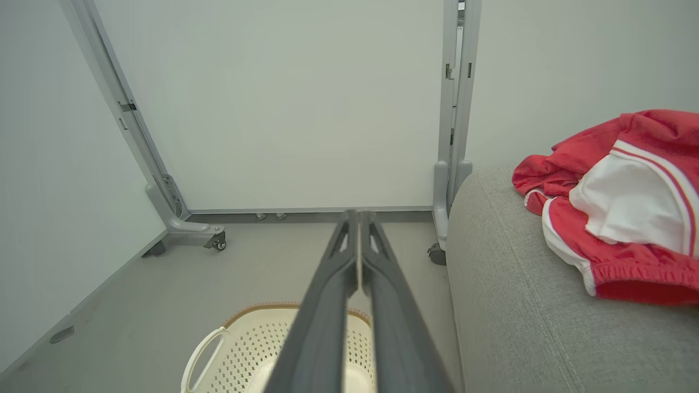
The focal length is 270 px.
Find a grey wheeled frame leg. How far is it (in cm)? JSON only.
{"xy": [178, 227], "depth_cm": 92.0}
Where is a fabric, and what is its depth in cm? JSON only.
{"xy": [610, 190], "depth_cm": 26.8}
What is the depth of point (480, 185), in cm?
47.9
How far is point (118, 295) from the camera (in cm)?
80.6
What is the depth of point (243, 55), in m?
0.73
